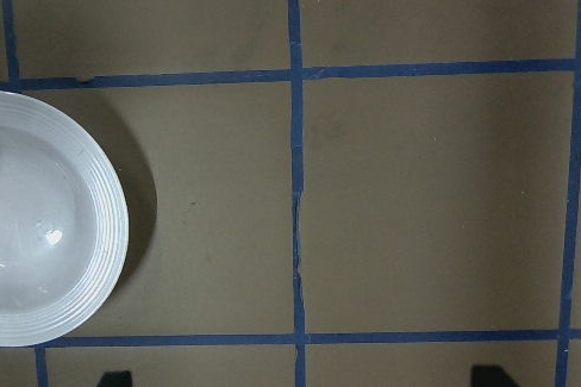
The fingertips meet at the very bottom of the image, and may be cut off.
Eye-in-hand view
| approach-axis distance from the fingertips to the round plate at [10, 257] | 0.337 m |
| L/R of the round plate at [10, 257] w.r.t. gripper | left |
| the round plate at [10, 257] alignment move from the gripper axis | 0.237 m to the left, 0.043 m down |
